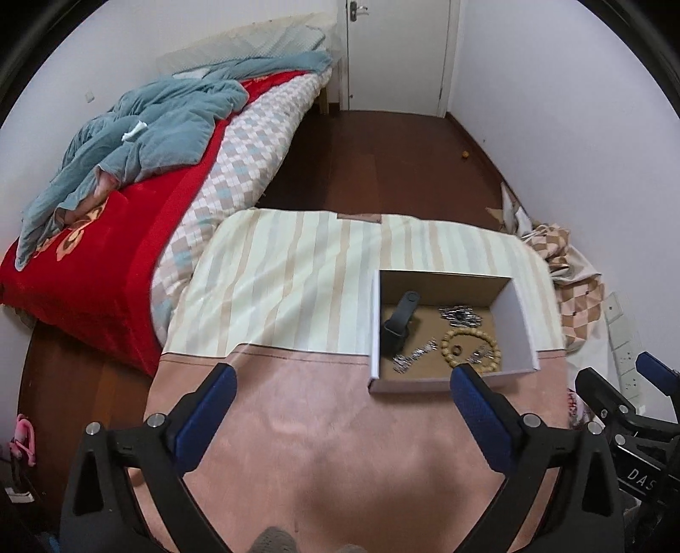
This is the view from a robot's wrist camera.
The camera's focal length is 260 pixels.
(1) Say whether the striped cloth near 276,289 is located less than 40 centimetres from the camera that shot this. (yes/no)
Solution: yes
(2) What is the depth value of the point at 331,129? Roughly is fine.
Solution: 161 centimetres
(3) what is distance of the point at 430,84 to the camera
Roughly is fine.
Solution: 158 centimetres
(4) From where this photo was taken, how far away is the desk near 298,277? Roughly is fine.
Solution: 35 centimetres
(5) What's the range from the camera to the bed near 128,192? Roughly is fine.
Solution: 45 centimetres
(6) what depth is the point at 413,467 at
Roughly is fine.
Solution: 22 centimetres
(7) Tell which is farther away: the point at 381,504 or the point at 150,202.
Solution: the point at 150,202
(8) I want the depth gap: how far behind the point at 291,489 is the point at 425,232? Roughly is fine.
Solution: 19 centimetres
